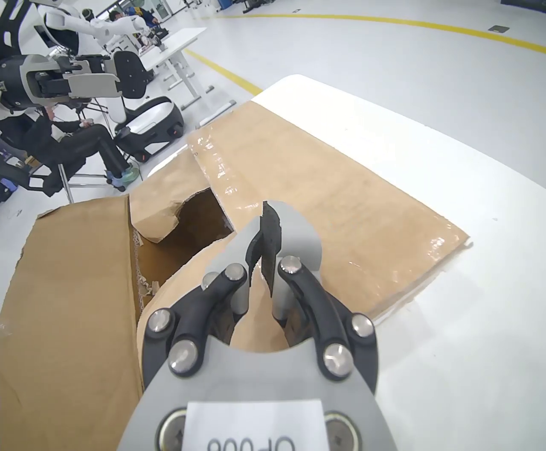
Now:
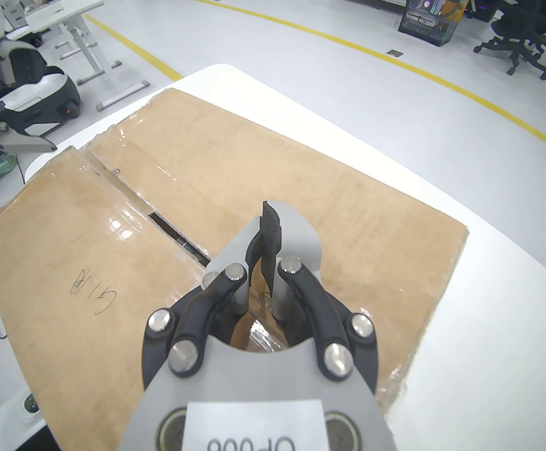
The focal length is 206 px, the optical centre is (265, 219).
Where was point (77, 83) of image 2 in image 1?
[181, 109]
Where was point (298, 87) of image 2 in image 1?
[377, 82]
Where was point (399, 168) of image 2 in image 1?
[481, 157]
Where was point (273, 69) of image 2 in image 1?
[349, 68]
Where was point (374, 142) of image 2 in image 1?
[472, 132]
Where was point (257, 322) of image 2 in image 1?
hidden
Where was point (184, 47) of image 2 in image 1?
[264, 64]
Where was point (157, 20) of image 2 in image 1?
[241, 44]
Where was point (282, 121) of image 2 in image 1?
[346, 120]
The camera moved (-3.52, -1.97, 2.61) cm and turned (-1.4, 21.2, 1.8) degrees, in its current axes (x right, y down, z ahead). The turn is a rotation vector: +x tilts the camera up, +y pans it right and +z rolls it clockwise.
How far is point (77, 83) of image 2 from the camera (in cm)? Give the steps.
In image 1: (181, 109)
Lens distortion: too large to triangulate
Depth by eye ~ 178.3 cm
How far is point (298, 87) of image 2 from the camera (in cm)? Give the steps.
In image 1: (377, 82)
Lens distortion: too large to triangulate
Depth by eye ~ 151.0 cm
